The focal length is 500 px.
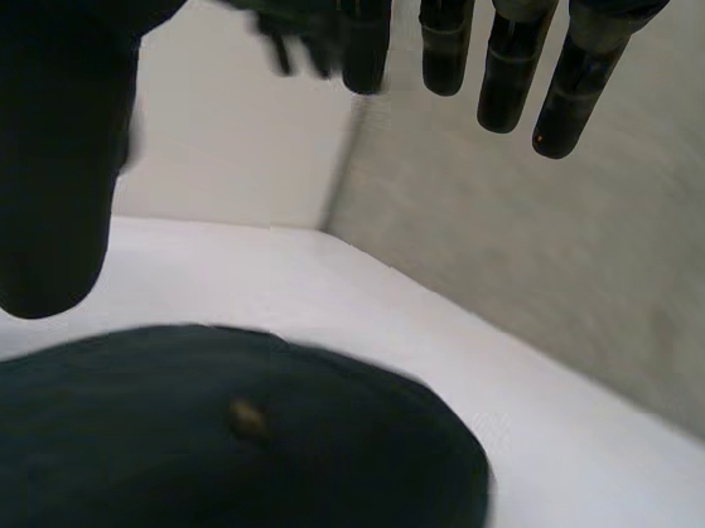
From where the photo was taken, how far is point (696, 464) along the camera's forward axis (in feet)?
1.700

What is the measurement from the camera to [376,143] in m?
0.906

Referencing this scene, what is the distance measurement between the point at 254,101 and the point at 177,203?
0.200 metres

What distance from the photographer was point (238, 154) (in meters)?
0.798

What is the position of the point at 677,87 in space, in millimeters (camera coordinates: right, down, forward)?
(384, -208, 587)

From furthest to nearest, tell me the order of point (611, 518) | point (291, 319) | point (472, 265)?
point (472, 265) → point (291, 319) → point (611, 518)

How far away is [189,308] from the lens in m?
0.507

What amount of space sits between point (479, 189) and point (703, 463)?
1.449ft

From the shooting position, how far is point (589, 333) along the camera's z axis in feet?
2.138

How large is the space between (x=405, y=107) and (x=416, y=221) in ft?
0.652

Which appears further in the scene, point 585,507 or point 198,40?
point 198,40

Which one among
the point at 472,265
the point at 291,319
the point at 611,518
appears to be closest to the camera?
the point at 611,518

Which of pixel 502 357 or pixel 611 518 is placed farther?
pixel 502 357

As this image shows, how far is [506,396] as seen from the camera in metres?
0.545

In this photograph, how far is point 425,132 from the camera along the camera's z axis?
2.729 ft

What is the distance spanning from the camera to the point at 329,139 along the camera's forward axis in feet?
3.006

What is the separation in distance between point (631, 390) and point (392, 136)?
1.771 feet

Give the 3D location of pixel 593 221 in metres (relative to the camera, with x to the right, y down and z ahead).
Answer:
(0.315, -0.056, 0.652)

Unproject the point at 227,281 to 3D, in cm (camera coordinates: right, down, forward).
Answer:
(-15.1, 2.1, 59.9)

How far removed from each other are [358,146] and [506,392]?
1.807ft

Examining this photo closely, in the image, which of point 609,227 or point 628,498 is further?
point 609,227

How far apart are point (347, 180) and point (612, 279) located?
1.649 ft

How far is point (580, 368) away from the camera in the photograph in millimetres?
656
